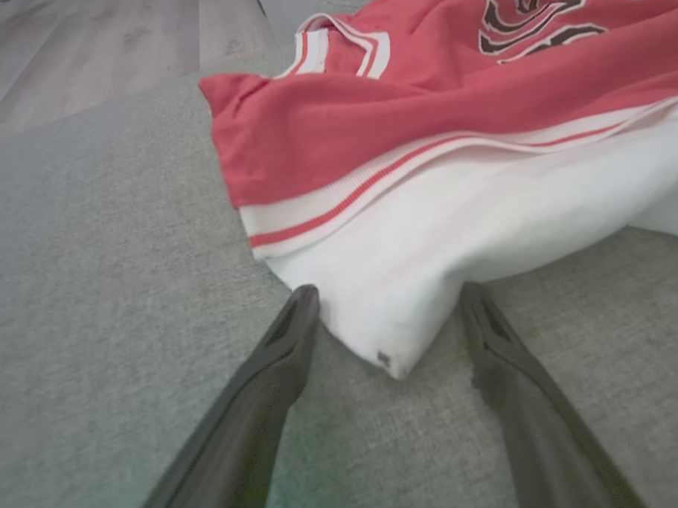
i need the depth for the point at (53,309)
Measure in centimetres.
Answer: Estimated at 13.2 centimetres.
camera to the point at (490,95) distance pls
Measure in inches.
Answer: That's 4.7 inches.
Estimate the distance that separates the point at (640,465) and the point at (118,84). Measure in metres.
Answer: 1.533 metres
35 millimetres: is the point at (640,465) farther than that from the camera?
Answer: Yep
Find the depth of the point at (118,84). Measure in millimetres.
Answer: The point at (118,84) sits about 1257 millimetres away.
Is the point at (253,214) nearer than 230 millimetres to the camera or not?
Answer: Yep
